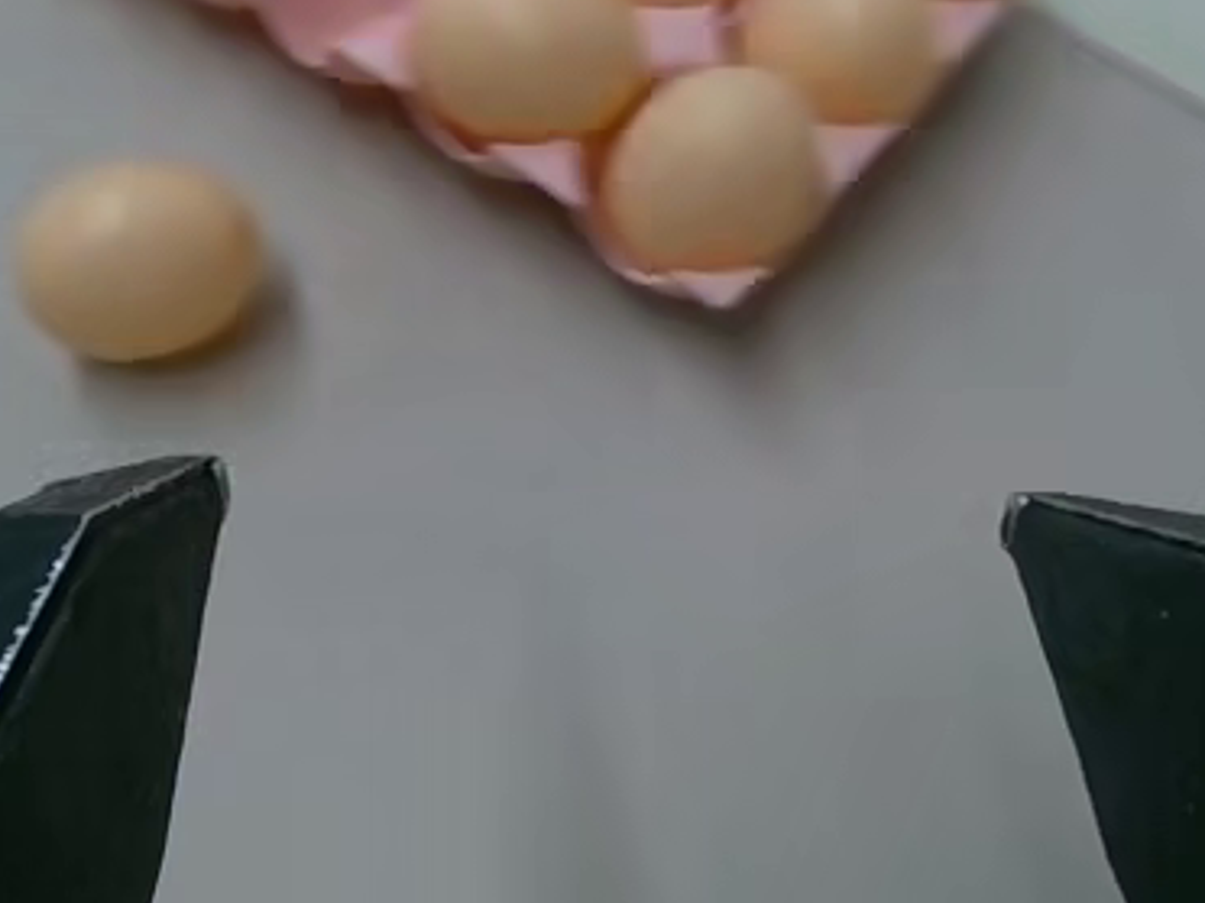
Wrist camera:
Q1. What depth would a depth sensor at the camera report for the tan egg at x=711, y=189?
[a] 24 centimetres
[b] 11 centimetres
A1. a

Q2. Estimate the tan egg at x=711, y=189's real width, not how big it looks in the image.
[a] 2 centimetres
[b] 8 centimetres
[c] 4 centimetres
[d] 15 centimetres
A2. c

